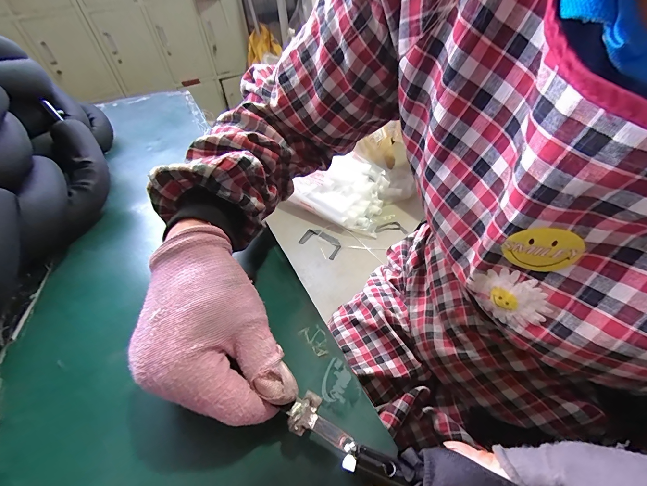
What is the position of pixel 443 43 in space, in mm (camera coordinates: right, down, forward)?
(76, -127, 183)

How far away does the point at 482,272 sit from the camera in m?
0.204

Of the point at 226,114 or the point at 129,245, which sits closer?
the point at 226,114

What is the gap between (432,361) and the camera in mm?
322

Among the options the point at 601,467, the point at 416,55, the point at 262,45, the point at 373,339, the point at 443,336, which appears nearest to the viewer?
the point at 601,467

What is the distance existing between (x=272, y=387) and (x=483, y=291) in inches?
6.41

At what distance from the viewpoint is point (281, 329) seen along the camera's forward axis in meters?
0.243

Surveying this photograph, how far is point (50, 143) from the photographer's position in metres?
0.399

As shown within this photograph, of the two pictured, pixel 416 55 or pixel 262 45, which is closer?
pixel 416 55

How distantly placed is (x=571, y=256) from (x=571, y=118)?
3.24 inches

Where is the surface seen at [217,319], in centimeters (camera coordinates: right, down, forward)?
(-6.2, 4.5, 17.0)

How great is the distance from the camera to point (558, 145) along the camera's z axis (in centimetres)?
13.1

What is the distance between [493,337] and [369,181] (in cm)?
123.7

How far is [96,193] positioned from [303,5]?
1.834 meters

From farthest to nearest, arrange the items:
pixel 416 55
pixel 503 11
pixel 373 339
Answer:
pixel 373 339, pixel 416 55, pixel 503 11

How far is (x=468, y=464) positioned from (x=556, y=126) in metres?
0.166

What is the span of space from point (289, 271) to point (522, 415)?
258 mm

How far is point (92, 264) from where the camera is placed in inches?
12.72

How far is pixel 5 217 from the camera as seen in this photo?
24.6 cm

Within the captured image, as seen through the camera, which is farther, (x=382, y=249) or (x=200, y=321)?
(x=382, y=249)

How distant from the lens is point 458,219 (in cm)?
21.4

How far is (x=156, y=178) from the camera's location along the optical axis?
0.208m

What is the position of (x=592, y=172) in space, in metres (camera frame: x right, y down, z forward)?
(0.119, -0.031, 0.126)
